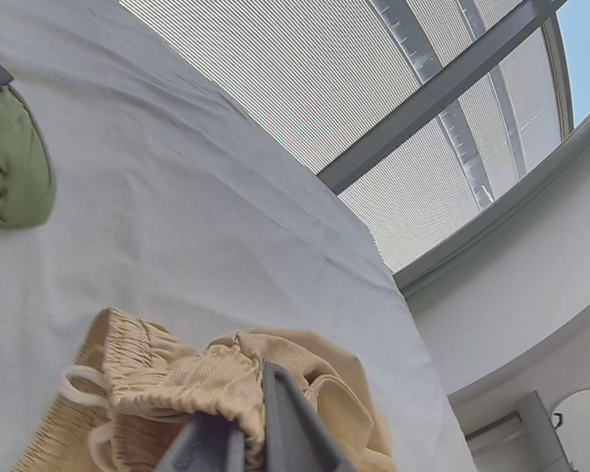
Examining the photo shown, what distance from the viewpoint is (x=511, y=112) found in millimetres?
1502

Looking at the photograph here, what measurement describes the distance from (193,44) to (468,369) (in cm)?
230.2

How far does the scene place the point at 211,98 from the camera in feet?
2.753

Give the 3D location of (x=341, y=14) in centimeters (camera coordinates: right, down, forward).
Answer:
(22.5, -91.4, 104.2)

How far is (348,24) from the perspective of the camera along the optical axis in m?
1.081

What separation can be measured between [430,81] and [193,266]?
5.085ft

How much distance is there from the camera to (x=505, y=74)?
1322 mm

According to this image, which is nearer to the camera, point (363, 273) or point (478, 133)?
point (363, 273)

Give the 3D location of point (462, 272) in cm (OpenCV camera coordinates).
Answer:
(116.7, 26.4, 194.2)

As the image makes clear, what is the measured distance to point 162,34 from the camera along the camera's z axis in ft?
2.956

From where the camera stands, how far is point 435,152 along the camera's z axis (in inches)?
60.96

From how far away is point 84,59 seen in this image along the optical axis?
362 mm

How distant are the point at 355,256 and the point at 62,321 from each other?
0.945 metres

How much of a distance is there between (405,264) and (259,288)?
1.939m

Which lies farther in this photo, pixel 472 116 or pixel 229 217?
pixel 472 116

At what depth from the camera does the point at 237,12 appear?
932 millimetres

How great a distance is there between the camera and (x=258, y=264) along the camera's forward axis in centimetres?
46.6

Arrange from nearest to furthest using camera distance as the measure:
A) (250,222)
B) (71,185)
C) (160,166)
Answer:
(71,185), (160,166), (250,222)

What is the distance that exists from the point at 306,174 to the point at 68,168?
1062 mm

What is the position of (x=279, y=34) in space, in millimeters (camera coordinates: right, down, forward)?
(-42, -817, 1042)

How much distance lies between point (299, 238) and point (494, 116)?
61.53 inches

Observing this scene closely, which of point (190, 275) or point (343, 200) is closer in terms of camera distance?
point (190, 275)

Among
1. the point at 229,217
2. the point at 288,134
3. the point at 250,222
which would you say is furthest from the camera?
the point at 288,134
